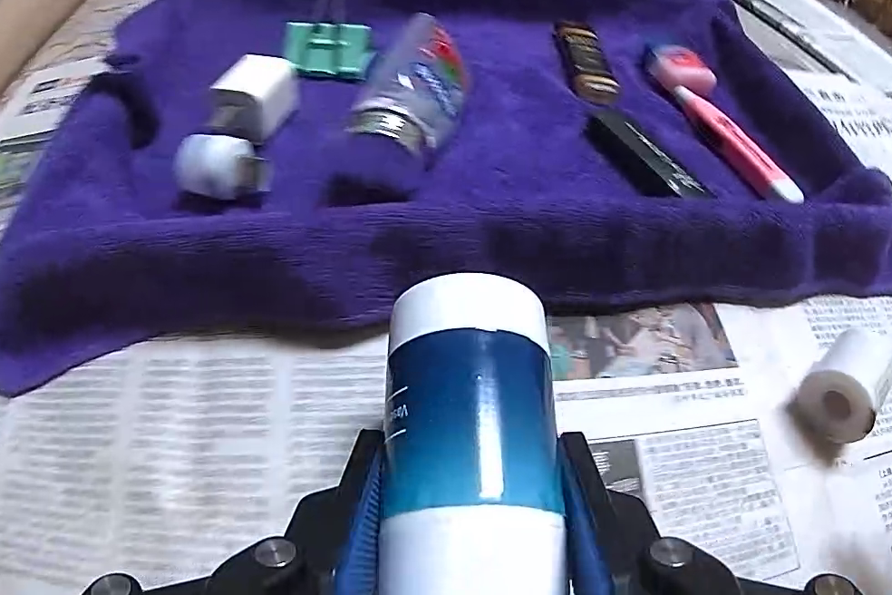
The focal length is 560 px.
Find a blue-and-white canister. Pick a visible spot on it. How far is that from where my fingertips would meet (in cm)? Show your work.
Where the fingertips would meet: pixel (469, 452), depth ≈ 13.1 cm
Blue-and-white canister: pixel (471, 521), depth ≈ 8.7 cm
Ahead = object depth − fingertip depth = 8.7 − 13.1 = -4.4 cm
Right of the fingertips ≈ 0.0 cm
Down from the fingertips ≈ 0.1 cm
Distance = √(ahead² + right² + down²) = √((-4.4)² + 0.0² + 0.1²) = 4.4 cm
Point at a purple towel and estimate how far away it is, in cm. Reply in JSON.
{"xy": [109, 258], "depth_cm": 13.7}
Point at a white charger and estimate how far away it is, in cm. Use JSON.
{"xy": [255, 94], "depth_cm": 19.2}
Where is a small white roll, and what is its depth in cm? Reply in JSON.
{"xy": [844, 389], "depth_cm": 14.6}
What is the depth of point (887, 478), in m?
0.152
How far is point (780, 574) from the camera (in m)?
0.132
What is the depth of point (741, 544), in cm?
13.8
